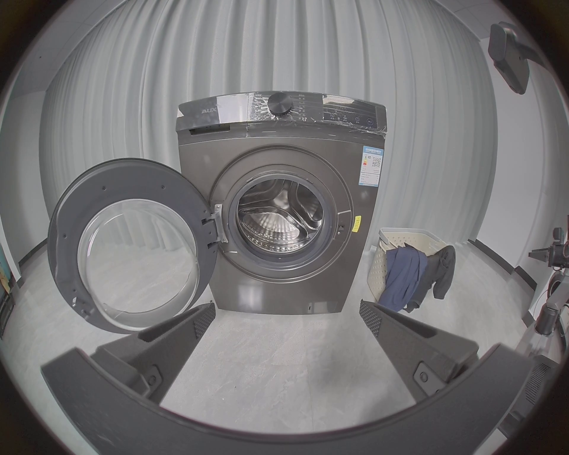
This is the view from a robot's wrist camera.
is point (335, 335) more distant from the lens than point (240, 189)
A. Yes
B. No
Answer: A
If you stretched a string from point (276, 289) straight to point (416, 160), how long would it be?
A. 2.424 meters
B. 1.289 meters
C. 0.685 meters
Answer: B
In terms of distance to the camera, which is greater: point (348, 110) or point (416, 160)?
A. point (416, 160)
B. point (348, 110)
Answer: A
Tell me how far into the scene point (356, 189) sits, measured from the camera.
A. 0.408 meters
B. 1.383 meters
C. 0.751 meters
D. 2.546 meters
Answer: A
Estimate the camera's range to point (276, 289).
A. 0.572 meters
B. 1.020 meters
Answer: A
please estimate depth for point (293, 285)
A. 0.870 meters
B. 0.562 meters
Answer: B
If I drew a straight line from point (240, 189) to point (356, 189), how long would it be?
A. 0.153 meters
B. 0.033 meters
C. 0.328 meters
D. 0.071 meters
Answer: C
